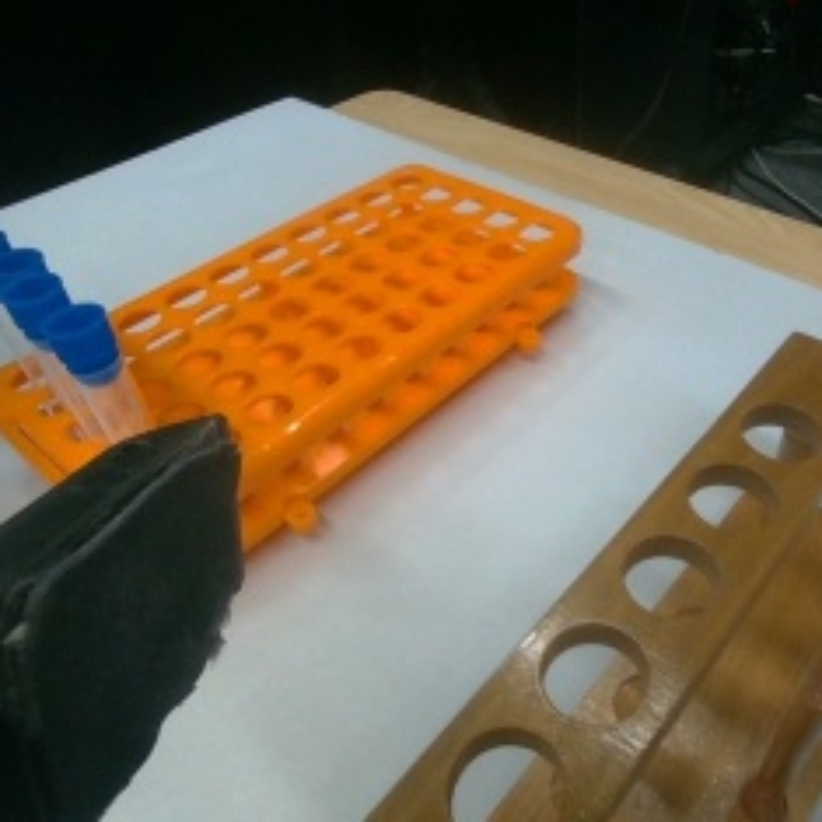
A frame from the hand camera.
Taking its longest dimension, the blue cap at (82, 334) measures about 0.022 m.
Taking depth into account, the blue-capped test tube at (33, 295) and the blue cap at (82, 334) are 0.031 m apart.
